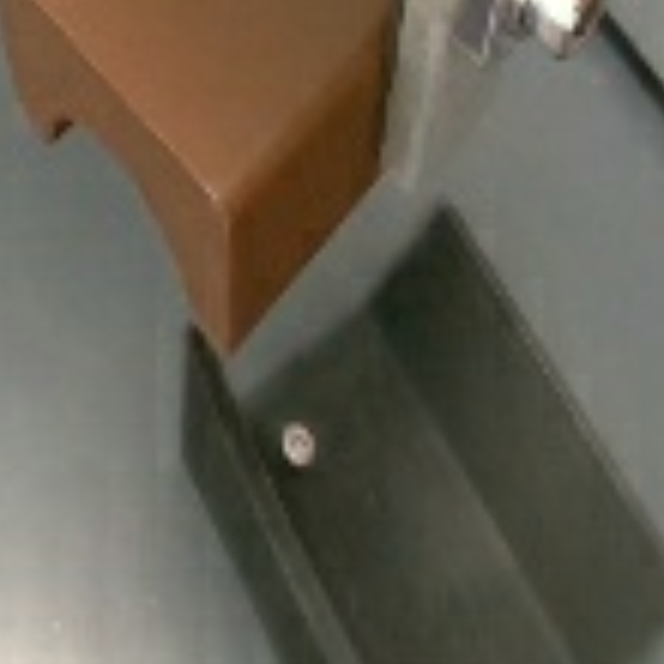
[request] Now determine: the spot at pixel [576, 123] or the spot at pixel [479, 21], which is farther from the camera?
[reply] The spot at pixel [576, 123]
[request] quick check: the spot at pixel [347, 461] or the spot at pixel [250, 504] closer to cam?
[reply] The spot at pixel [250, 504]
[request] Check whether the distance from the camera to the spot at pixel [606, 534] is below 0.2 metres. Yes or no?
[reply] No
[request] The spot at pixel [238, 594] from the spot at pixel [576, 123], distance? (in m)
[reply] 0.198 metres
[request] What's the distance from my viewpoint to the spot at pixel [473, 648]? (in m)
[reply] 0.308 metres
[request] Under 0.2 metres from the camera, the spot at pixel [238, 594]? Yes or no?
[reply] No
